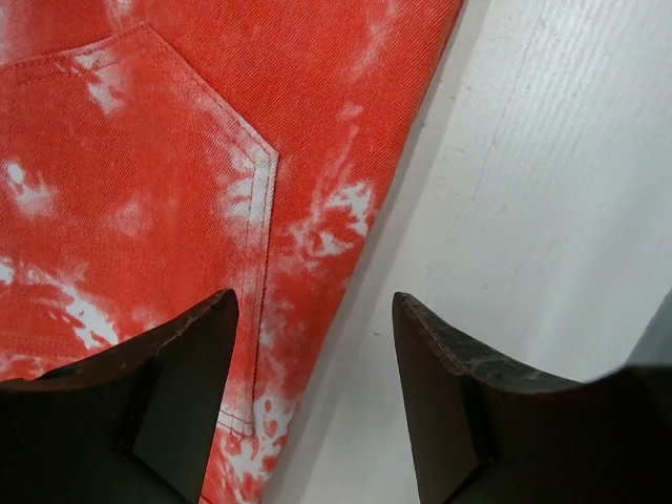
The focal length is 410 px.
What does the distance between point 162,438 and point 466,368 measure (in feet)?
0.209

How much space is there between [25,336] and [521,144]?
250 millimetres

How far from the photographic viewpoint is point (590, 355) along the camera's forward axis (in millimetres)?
181

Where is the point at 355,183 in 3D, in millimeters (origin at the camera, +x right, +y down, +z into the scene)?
(11, -28, 160)

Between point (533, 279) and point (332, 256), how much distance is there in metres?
0.087

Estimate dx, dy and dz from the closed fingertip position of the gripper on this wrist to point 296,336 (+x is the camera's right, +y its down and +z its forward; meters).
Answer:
(-0.008, 0.019, 0.032)

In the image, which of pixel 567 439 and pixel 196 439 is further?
pixel 196 439

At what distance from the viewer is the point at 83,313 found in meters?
0.200

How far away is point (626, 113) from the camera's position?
0.151m

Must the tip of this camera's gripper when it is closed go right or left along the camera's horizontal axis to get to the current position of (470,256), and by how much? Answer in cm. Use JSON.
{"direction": "right", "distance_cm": 6.7}

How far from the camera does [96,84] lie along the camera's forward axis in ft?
0.556

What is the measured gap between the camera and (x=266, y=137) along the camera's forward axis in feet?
0.530

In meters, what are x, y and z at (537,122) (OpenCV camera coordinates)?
(0.081, -0.052, 0.158)

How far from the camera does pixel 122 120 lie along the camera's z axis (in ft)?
0.564

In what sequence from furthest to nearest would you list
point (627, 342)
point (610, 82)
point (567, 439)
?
point (627, 342), point (610, 82), point (567, 439)

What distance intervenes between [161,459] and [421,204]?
13.4 cm

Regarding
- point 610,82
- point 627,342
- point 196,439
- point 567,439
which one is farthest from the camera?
point 627,342

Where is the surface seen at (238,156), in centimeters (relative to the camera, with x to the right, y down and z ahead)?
(-3.6, -4.0, 16.5)

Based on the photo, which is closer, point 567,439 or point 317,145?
point 567,439

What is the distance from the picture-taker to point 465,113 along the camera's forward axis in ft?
0.530

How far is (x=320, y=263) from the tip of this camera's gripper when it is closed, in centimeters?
2.5

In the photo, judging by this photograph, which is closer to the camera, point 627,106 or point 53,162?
point 627,106

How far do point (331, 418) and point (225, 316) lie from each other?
112 mm

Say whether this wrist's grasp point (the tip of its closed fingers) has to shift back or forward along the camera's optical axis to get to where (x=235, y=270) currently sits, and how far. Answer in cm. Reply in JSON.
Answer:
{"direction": "forward", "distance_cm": 2.8}

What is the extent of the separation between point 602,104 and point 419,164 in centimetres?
6.9

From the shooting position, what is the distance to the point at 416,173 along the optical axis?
172 mm

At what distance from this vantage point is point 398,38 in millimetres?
144
